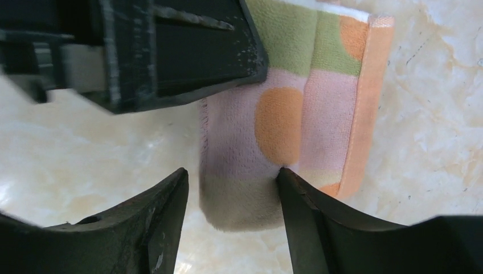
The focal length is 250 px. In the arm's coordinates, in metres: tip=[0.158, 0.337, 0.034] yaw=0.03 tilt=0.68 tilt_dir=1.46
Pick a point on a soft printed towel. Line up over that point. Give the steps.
Soft printed towel: pixel (292, 122)
Going straight down, the gripper lands at: (235, 172)
Offset right in the image ≈ 0.032 m
Offset up in the image ≈ 0.031 m
Image right, in the arm's axes = (cos(yaw), sin(yaw)) = (cos(0.03), sin(0.03)) = (1.000, 0.030)
Image up, in the arm's axes = (-sin(yaw), cos(yaw)) = (-0.030, 1.000)
Move = offset right * image right + offset up * image up = 0.032 * (1.000, 0.030) + 0.031 * (-0.030, 1.000) = (0.031, 0.032) m
Target = tip + move = (0.158, 0.337) + (0.031, 0.032) = (0.189, 0.369) m
Length of the move = sqrt(0.031^2 + 0.032^2) = 0.045 m
Lined up already (within 0.02 m)? 0.045 >= 0.02, so no
